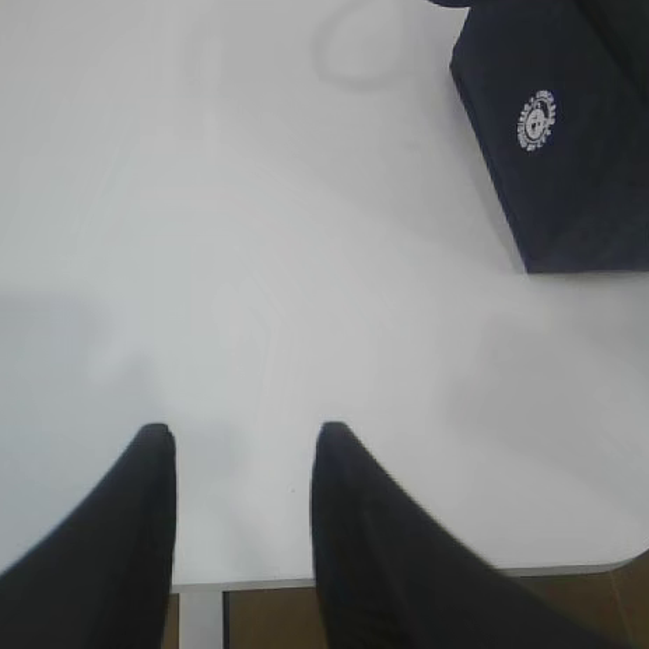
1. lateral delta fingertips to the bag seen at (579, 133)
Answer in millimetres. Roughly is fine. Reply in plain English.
181 mm right to line up with the bag seen at (579, 133).
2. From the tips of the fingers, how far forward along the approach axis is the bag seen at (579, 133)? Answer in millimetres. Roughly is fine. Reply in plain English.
275 mm forward.
